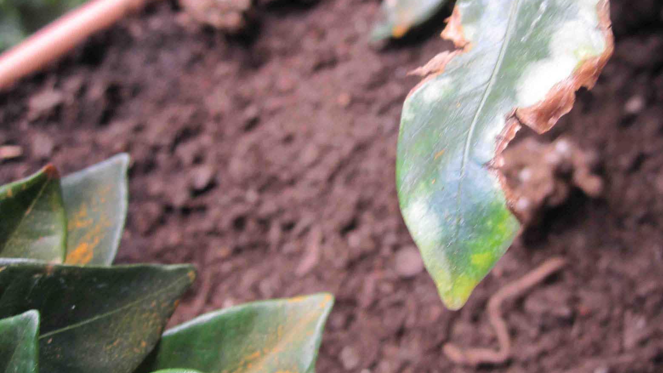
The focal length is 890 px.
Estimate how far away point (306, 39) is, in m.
0.285
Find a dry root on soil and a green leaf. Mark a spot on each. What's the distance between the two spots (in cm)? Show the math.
Dry root on soil: pixel (498, 319), depth ≈ 21.7 cm
Green leaf: pixel (502, 78), depth ≈ 15.8 cm
Difference in the image plane ≈ 5.7 cm
Depth difference = 21.7 - 15.8 = 5.9 cm
Straight-line distance = sqrt(difference in the image plane^2 + depth difference^2) = sqrt(5.7^2 + 5.9^2) = 8.2 cm
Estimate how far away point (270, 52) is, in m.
0.285
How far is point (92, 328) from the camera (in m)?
0.160
